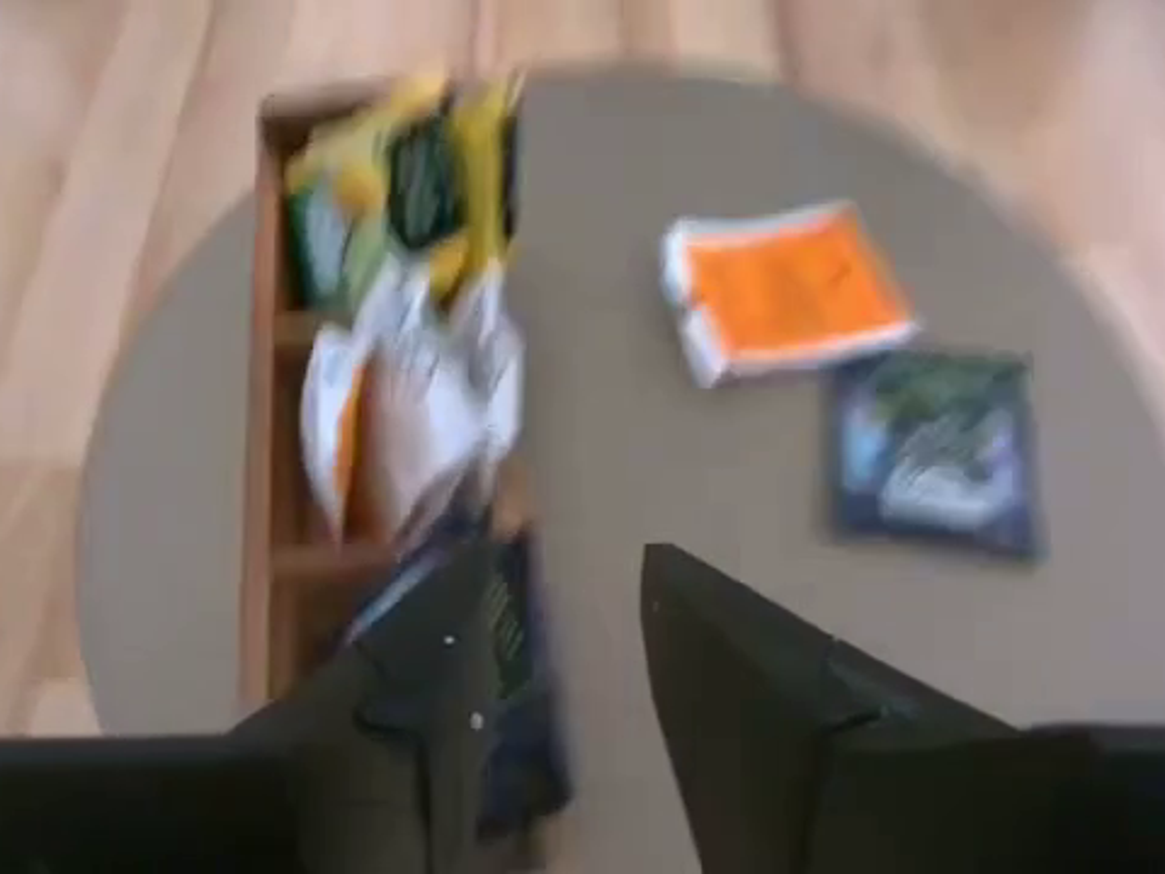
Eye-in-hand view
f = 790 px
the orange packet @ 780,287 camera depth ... 289 millimetres
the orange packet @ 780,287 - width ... 80 millimetres
